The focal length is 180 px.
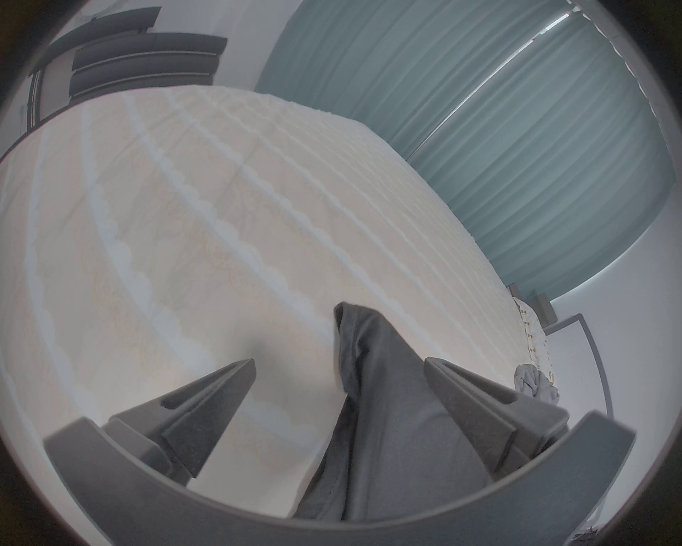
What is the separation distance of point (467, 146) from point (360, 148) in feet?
3.118

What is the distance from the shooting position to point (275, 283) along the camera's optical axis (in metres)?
0.138

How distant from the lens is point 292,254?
160 mm

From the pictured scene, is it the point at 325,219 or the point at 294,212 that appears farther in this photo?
the point at 325,219

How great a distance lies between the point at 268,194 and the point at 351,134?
22.13 inches

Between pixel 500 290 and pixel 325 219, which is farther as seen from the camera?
pixel 500 290

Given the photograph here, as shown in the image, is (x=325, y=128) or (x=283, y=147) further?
(x=325, y=128)

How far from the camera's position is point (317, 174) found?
255 mm

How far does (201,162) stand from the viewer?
0.149 m

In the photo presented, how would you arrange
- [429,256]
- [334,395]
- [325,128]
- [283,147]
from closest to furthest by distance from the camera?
1. [334,395]
2. [283,147]
3. [429,256]
4. [325,128]

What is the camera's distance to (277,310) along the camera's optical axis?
129 mm

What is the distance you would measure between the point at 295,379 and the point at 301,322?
0.135ft

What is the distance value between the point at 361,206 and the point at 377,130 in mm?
1217

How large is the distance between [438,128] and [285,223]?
132.4 cm

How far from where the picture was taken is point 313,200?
8.53 inches

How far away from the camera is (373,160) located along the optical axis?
48.7 centimetres

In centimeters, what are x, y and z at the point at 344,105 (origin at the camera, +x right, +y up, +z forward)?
(3.3, 122.7, 106.5)

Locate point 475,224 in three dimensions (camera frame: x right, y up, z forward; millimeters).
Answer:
(971, 347, 1121)

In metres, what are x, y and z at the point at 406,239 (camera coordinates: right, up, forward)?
(0.115, 0.059, 0.308)

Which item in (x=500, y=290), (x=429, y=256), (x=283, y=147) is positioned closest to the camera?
(x=283, y=147)

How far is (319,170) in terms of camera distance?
26.6 centimetres

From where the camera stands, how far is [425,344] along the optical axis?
0.199 m

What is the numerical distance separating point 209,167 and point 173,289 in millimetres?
138
